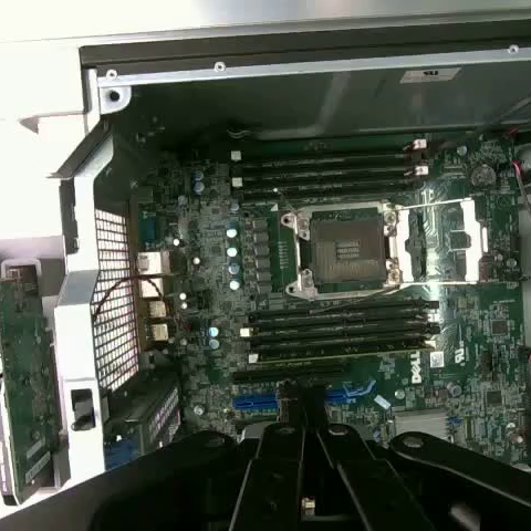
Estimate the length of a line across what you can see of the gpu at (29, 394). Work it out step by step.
True size ≈ 16.3 cm
Endpoints: (16, 268), (39, 484)
Size in pixels = √((39 - 16)² + (484 - 268)²) = 217 px
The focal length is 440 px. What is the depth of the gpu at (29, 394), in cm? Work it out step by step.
Depth = focal length · true size / size in pixels = 440 · 16.3 / 217 = 33.1 cm
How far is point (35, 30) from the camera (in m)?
0.194
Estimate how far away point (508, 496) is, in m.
0.081
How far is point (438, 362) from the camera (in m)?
0.354
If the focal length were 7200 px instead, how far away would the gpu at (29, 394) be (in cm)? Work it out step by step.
Depth = focal length · true size / size in pixels = 7200 · 16.3 / 217 = 540.8 cm
